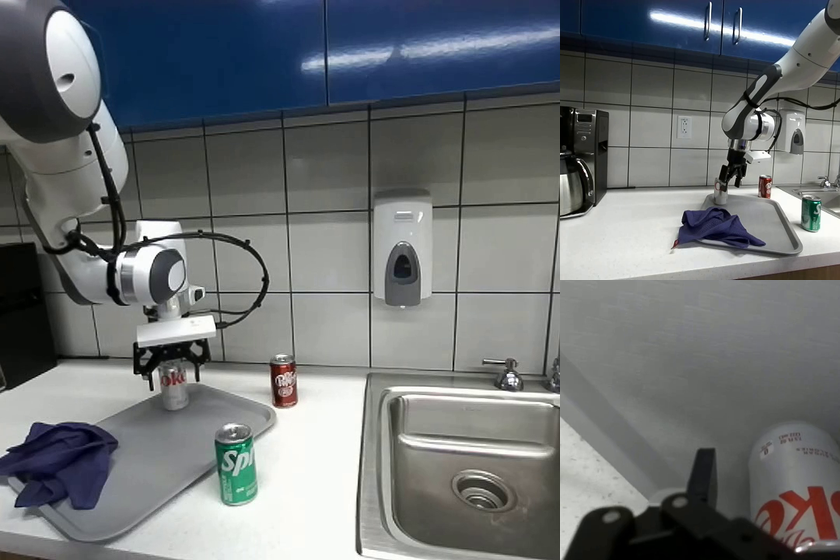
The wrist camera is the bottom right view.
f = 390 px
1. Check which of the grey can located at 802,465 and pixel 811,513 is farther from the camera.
grey can located at 802,465
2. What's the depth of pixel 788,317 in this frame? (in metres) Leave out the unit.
0.198
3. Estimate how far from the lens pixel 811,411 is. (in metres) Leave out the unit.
0.223
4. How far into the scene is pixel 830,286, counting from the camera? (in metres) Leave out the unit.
0.188
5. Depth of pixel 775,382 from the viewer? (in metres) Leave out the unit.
0.216
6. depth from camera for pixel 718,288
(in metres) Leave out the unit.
0.194
